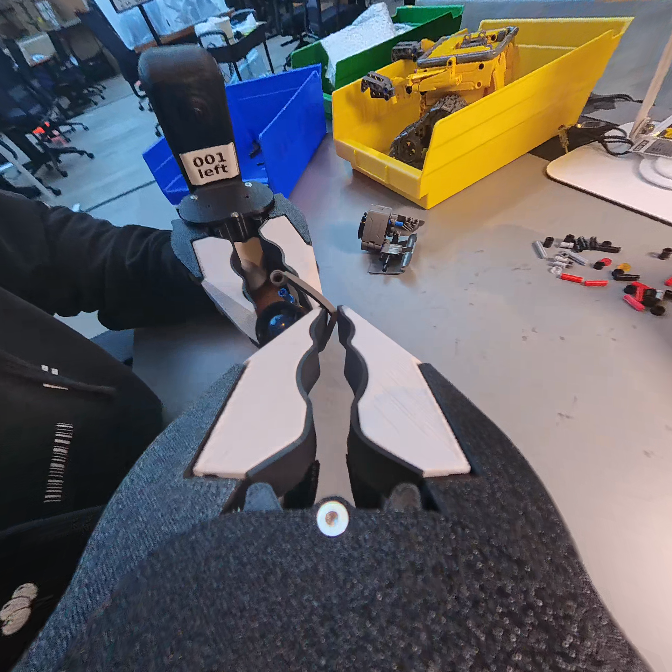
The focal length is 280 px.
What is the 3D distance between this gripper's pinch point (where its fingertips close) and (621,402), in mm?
215

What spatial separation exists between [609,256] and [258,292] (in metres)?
0.332

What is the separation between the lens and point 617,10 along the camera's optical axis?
6.346 ft

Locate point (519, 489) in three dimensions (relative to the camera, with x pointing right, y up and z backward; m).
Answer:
(0.039, -0.033, -0.060)

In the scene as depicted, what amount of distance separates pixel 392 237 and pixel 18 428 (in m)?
0.353

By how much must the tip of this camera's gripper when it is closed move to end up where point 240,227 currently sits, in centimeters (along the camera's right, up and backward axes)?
(-7.2, 6.8, -6.2)

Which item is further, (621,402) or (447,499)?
(621,402)

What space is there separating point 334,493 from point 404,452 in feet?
0.535

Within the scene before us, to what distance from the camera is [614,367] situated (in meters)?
0.212

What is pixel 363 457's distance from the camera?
7.2 cm

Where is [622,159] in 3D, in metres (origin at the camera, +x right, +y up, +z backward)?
(0.340, 0.209, -0.334)

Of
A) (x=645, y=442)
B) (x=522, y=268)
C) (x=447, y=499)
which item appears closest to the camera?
(x=447, y=499)

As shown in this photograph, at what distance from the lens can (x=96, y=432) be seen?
0.210m

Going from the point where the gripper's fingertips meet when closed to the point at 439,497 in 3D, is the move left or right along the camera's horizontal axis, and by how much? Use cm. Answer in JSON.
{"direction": "right", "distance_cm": 2.2}

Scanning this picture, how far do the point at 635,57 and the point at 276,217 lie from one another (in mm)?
3056

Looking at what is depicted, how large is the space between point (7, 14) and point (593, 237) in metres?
7.486

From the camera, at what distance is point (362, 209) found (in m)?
0.401

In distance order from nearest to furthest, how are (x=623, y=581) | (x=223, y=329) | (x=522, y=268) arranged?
(x=623, y=581)
(x=522, y=268)
(x=223, y=329)

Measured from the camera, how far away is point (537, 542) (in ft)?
0.171

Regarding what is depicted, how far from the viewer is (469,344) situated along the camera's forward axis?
0.814ft

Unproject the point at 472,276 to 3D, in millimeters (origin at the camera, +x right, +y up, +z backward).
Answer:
(141, 61, -290)

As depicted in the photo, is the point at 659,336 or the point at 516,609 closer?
the point at 516,609

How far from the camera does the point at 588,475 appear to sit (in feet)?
0.590

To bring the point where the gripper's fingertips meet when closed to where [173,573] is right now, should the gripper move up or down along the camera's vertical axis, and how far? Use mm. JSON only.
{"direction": "down", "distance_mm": 52}

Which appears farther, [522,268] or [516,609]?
[522,268]

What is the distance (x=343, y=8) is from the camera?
101.42 inches

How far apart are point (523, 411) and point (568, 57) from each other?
0.383 m
